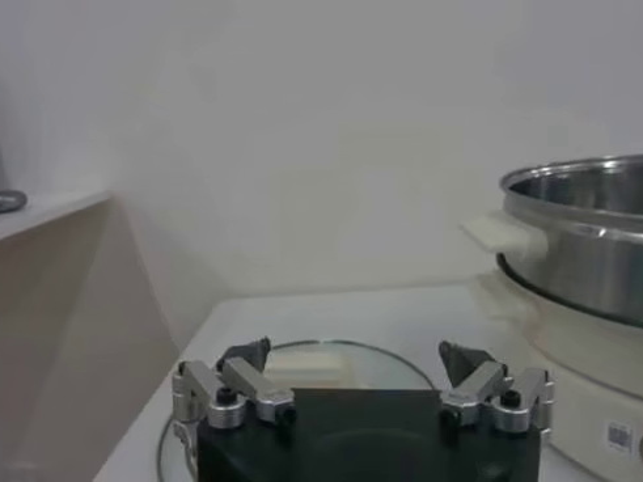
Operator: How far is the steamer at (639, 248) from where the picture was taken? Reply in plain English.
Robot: Roughly 256 mm from the viewpoint.
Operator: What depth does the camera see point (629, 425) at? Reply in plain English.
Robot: That's 284 mm.
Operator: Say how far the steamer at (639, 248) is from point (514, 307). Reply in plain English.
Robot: roughly 102 mm
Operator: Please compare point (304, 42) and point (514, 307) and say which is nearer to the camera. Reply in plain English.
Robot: Point (514, 307), I think.
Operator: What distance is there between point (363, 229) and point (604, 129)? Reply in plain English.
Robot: Straight line: 389 mm.
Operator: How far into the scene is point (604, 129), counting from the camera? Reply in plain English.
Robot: Its depth is about 624 mm.
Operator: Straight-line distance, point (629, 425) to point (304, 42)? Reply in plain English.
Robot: It comes to 593 mm.
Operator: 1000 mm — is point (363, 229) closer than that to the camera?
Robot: Yep.
